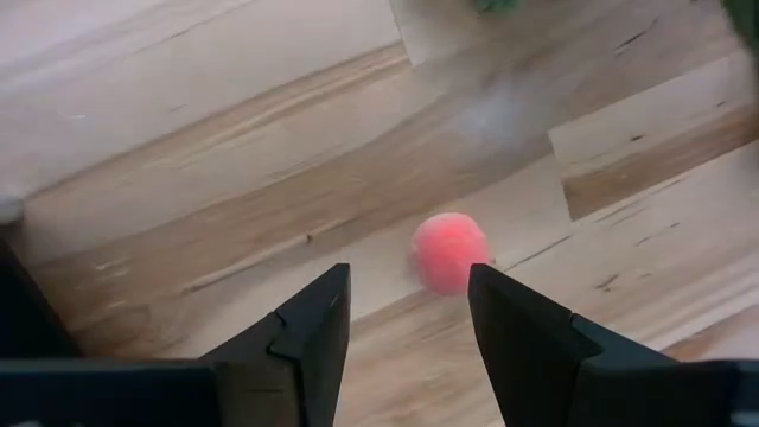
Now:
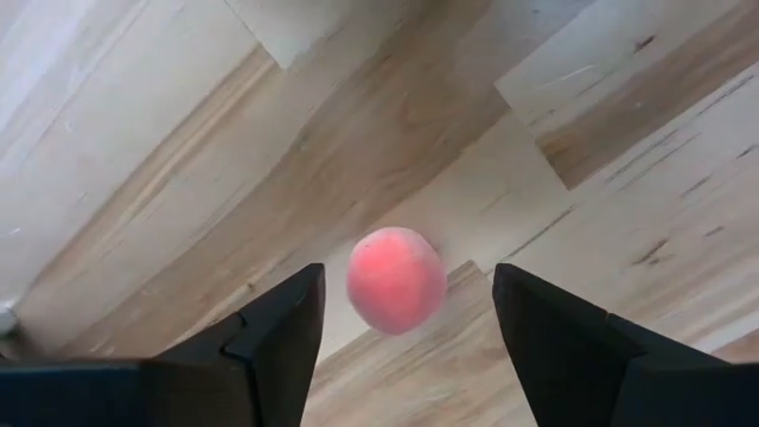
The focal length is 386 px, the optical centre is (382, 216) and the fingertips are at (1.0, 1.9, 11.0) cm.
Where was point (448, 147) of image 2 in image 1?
[506, 166]
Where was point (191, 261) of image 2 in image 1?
[261, 199]
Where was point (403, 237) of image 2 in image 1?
[468, 222]
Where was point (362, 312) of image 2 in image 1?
[424, 273]
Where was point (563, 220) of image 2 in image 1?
[563, 242]
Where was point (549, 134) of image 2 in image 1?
[568, 179]
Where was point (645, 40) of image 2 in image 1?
[637, 136]
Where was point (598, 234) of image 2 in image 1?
[580, 259]
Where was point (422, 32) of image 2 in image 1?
[517, 77]
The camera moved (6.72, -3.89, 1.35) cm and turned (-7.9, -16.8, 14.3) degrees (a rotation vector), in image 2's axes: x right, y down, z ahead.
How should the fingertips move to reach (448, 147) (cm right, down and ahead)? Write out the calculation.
Same point in image 1: (506, 166)
Lens distortion: small
With the camera's turn undone = (506, 166) rotated by (7.9, 16.8, -14.3) degrees = (627, 47)
Parallax in x = 627 - 448 = 179 px
Pixels from centre = 627 - 382 = 245 px
Depth = (focal length * move right - pixels from centre * move ahead) / parallax = (386 * 6.72 - 245 * 1.35) / 179 = (2593.92 - 330.75) / 179 = 2263.17 / 179 = 12.6 cm
Right of the camera = (x - centre x) * depth / focal length = (448 - 382) * 12.6 / 386 = 2.2 cm
Down from the camera = (y - centre y) * depth / focal length = (147 - 216) * 12.6 / 386 = -2.3 cm
Offset = (right, down, depth) - fingertips = (2.2, -2.3, 12.6) - (1.0, 1.9, 11.0) = (1.2, -4.2, 1.6) cm
Between the fingers? no
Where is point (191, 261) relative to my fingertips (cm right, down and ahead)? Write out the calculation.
Same point in image 1: (261, 199)
Lens distortion: small
With the camera's turn undone = (261, 199) rotated by (7.9, 16.8, -14.3) degrees = (369, 163)
Parallax in x = 369 - 191 = 178 px
Pixels from centre = 369 - 382 = -13 px
Depth = (focal length * move right - pixels from centre * move ahead) / parallax = (386 * 6.72 - (-13) * 1.35) / 178 = (2593.92 - (-17.55)) / 178 = 2611.47 / 178 = 14.7 cm
Right of the camera = (x - centre x) * depth / focal length = (191 - 382) * 14.7 / 386 = -7.3 cm
Down from the camera = (y - centre y) * depth / focal length = (261 - 216) * 14.7 / 386 = 1.7 cm
Offset = (right, down, depth) - fingertips = (-7.3, 1.7, 14.7) - (1.0, 1.9, 11.0) = (-8.3, -0.2, 3.7) cm
Between the fingers? no
